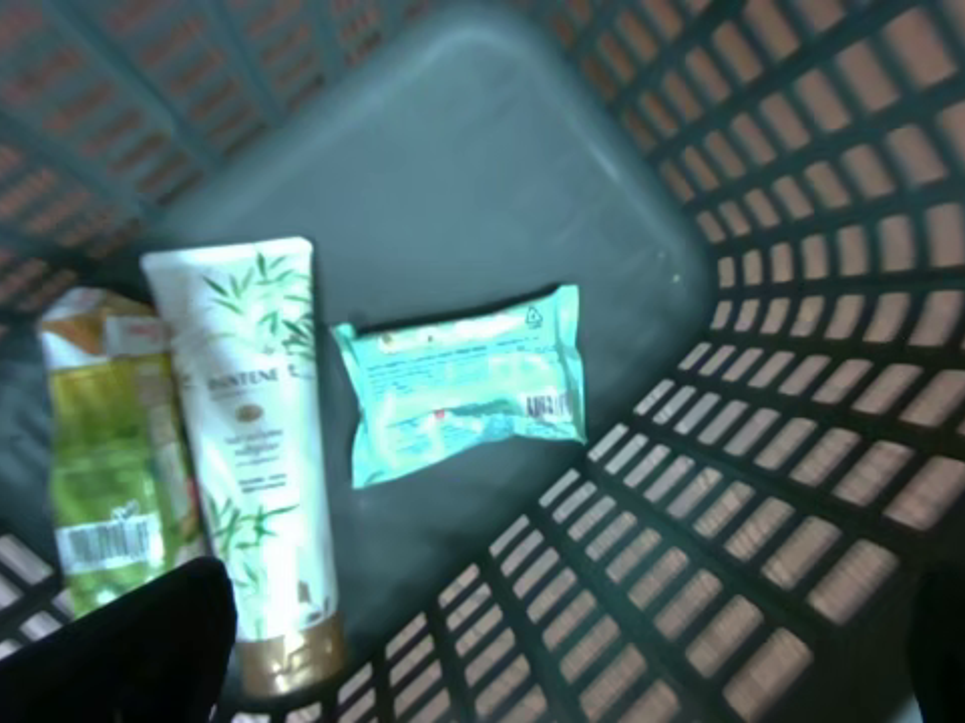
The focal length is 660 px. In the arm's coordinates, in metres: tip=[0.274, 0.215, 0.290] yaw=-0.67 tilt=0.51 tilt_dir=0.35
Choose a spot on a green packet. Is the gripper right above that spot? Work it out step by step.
Green packet: at (465, 382)
Going straight down, the gripper lands at: (419, 415)
Offset right in the image ≈ 0.023 m
Offset up in the image ≈ 0.017 m
Image right, in the arm's axes = (cos(yaw), sin(yaw)) = (cos(-0.67), sin(-0.67)) = (0.784, -0.621)
Image up, in the arm's axes = (-sin(yaw), cos(yaw)) = (0.621, 0.784)
Move = offset right * image right + offset up * image up = 0.023 * (0.784, -0.621) + 0.017 * (0.621, 0.784) = (0.029, -0.001) m
Goal = tip + move = (0.274, 0.215) + (0.029, -0.001) = (0.303, 0.214) m
Length of the move = sqrt(0.029^2 + (-0.001)^2) = 0.029 m
Lined up (within 0.02 m)? 0.029 >= 0.02, so no
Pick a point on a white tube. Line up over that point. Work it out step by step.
White tube: at (232, 290)
Going straight down, the gripper lands at: (419, 415)
Offset right in the image ≈ -0.088 m
Offset up in the image ≈ 0.061 m
Image right, in the arm's axes = (cos(yaw), sin(yaw)) = (cos(-0.67), sin(-0.67)) = (0.784, -0.621)
Image up, in the arm's axes = (-sin(yaw), cos(yaw)) = (0.621, 0.784)
Move = offset right * image right + offset up * image up = -0.088 * (0.784, -0.621) + 0.061 * (0.621, 0.784) = (-0.031, 0.102) m
Goal = tip + move = (0.274, 0.215) + (-0.031, 0.102) = (0.243, 0.317) m
Length of the move = sqrt((-0.031)^2 + 0.102^2) = 0.107 m
Lined up to begin with (within 0.02 m)? 0.107 >= 0.02, so no
